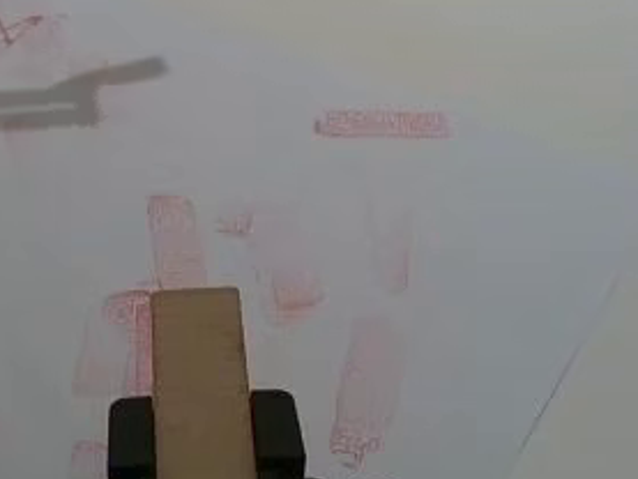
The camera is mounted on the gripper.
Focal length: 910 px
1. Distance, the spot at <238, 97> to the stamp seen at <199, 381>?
0.121 m
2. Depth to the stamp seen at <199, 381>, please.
0.167 m
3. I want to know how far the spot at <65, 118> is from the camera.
0.261 m
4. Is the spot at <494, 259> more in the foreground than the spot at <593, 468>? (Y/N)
N
